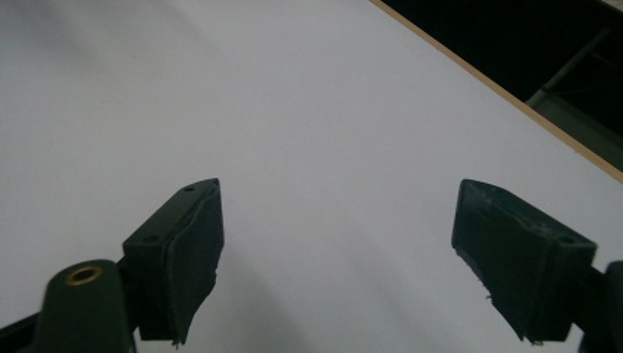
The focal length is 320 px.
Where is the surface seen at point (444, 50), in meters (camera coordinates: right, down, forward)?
(0.198, -0.186, 0.472)

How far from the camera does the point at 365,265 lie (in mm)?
163

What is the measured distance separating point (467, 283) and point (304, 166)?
0.113 metres

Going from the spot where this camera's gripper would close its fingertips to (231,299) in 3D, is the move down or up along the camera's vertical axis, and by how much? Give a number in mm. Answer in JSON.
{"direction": "down", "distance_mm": 44}

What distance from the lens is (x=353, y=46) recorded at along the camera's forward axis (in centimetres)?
33.7

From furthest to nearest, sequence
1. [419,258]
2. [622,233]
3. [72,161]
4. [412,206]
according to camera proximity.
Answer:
[622,233], [412,206], [419,258], [72,161]

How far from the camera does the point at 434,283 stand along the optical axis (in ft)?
0.556

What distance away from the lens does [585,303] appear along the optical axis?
2.51 inches

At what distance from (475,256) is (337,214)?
0.312ft

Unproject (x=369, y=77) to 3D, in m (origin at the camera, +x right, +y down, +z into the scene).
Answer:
(0.055, -0.093, 0.301)

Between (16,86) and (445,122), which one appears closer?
(16,86)

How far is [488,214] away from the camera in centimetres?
8.4

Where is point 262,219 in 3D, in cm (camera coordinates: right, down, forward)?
(-2.4, 2.2, 16.1)

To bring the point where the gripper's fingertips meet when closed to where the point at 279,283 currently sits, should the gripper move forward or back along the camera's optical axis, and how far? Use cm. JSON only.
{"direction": "forward", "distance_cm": 3.0}

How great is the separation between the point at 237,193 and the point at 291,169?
3.8cm

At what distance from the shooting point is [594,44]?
122.9 cm

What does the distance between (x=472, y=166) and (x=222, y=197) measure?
20.0 cm

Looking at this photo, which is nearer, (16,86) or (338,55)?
(16,86)

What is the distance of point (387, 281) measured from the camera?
0.526 feet

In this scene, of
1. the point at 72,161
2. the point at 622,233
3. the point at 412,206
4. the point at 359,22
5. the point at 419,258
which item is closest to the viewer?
the point at 72,161

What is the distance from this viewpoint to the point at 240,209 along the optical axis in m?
0.160

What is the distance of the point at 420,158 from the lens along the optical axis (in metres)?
0.241

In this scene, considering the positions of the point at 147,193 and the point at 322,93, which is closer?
the point at 147,193

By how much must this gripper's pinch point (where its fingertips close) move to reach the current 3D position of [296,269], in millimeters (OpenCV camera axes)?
(-16, 37, 36)

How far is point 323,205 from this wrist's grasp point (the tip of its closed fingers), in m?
0.068

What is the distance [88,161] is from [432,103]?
0.923 feet

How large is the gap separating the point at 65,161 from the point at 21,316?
0.070 meters
